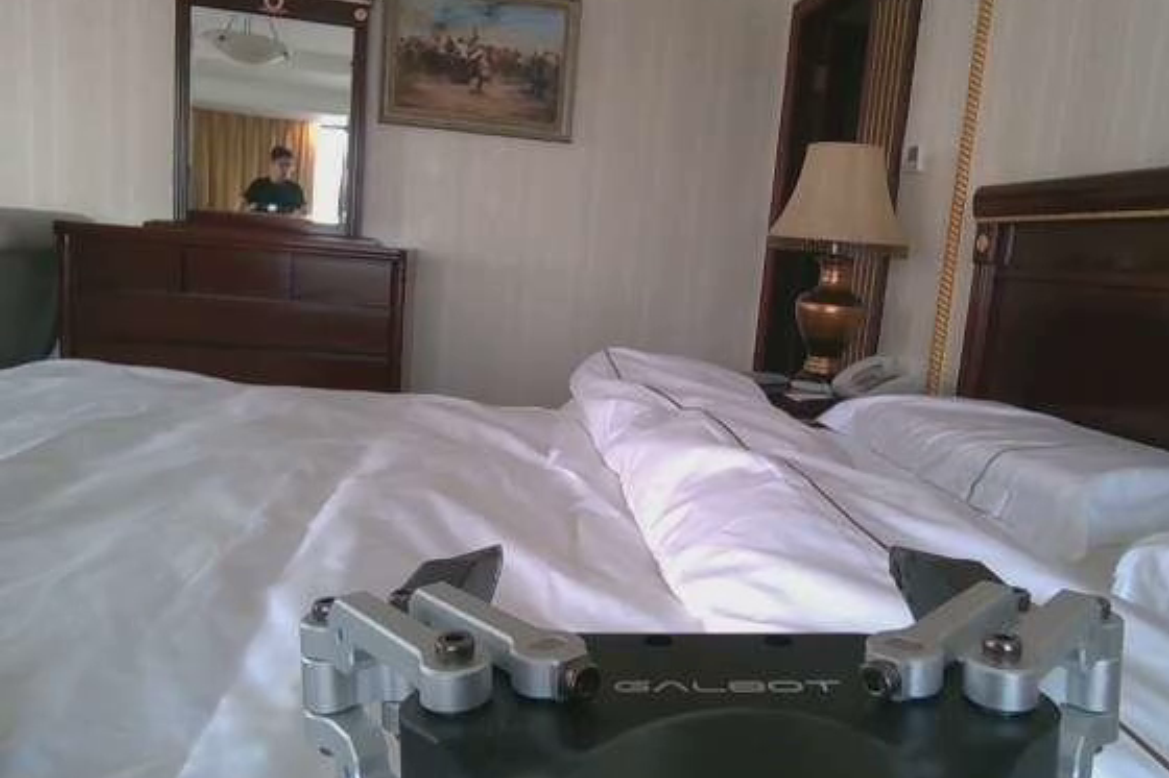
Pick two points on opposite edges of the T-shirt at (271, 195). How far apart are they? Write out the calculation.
Physical span ~ 22.5 cm
Endpoints: (245, 195), (303, 195)
Span in pixels = 303 - 245 = 58 px
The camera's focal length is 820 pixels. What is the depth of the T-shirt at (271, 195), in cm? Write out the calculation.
Distance = focal length * physical span / span in pixels = 820 * 22.5 / 58 = 318.1 cm
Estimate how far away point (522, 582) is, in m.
0.783
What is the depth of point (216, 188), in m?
3.233
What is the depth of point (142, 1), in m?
3.112
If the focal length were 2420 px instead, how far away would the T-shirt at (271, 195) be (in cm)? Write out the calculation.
Distance = focal length * physical span / span in pixels = 2420 * 22.5 / 58 = 938.8 cm
